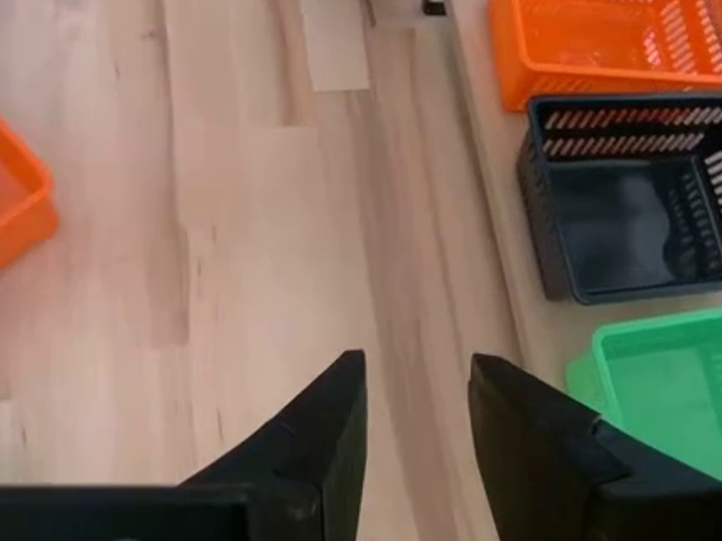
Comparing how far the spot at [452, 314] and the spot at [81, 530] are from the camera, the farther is the spot at [452, 314].
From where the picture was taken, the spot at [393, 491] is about 12.5 in away.
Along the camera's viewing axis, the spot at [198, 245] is 13.4 in out.
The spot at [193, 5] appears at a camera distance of 15.3 in.
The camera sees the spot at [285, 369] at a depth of 12.9 in.
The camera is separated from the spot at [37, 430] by 11.7 in.
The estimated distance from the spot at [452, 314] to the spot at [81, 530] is 12.8 in.
